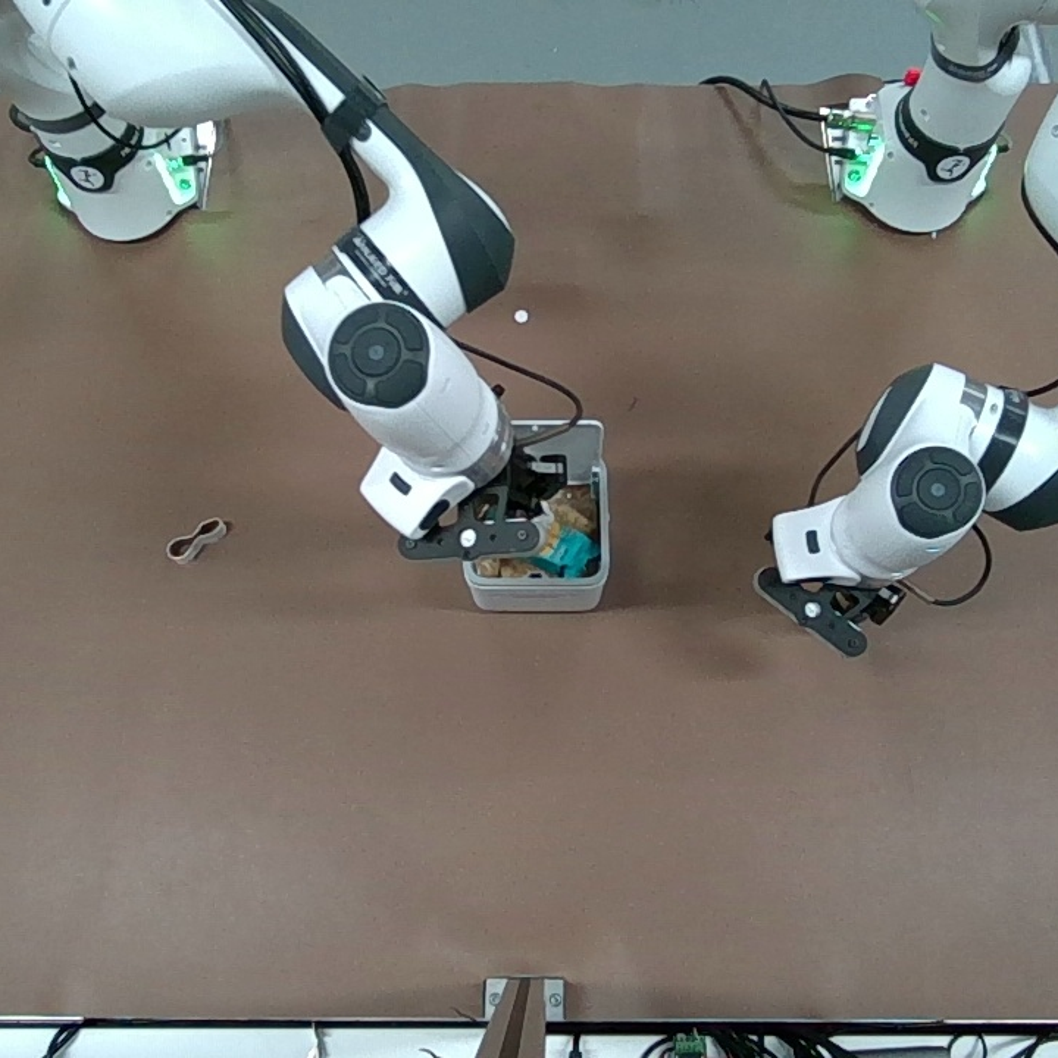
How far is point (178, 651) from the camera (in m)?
1.11
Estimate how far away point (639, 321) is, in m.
1.25
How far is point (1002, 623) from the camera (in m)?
1.09
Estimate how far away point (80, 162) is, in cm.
117.8
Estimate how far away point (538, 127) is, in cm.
134.4
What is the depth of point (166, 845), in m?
1.03
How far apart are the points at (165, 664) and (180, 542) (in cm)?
14.5
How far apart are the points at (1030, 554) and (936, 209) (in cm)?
46.6
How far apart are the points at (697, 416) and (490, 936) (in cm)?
64.3
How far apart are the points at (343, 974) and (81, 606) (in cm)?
51.0
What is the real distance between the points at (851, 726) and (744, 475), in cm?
31.4
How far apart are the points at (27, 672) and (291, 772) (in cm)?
33.0
